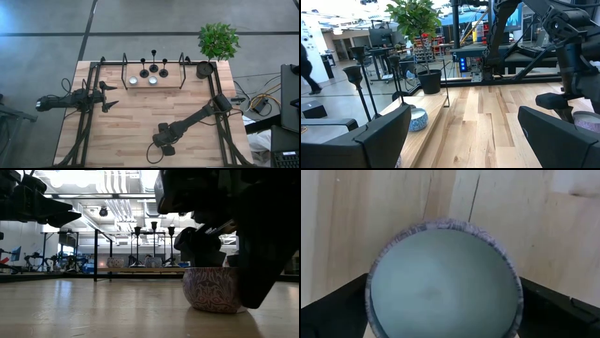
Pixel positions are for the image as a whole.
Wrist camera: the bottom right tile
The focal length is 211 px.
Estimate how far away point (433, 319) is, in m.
0.092
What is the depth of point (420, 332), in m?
0.092
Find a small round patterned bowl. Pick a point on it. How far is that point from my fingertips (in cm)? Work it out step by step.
Where the fingertips would meet: pixel (444, 285), depth: about 10.9 cm
Small round patterned bowl: pixel (443, 294), depth: about 9.1 cm
Forward = object depth - fingertip depth = 9.1 - 10.9 = -1.8 cm
Right of the fingertips: about -0.2 cm
Down from the fingertips: about 0.1 cm
Straight-line distance = sqrt(forward^2 + right^2 + down^2) = sqrt((-1.8)^2 + (-0.2)^2 + 0.1^2) = 1.8 cm
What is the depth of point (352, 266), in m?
0.116
